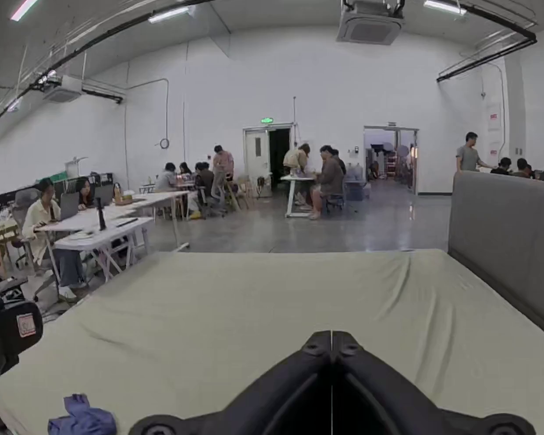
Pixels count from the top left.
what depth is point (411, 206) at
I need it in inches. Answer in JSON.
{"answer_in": 200.5}

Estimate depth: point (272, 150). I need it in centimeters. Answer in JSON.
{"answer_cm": 718.2}

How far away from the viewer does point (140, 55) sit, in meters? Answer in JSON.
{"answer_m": 6.936}

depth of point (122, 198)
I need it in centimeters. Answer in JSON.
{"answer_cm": 269.2}

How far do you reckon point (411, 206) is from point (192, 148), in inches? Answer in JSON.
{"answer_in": 251.2}

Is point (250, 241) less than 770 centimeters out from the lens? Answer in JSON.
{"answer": true}

